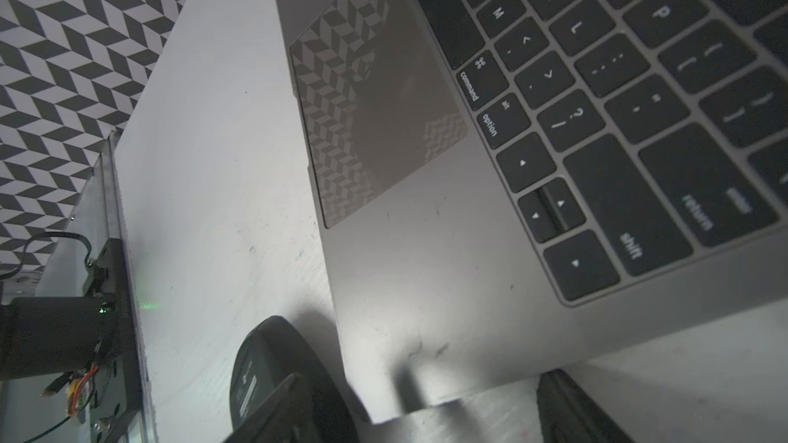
The gripper-frame move from the fingertips to the laptop at 547,100 is 5.4 cm to the right, 7.5 cm up and 4.6 cm forward.
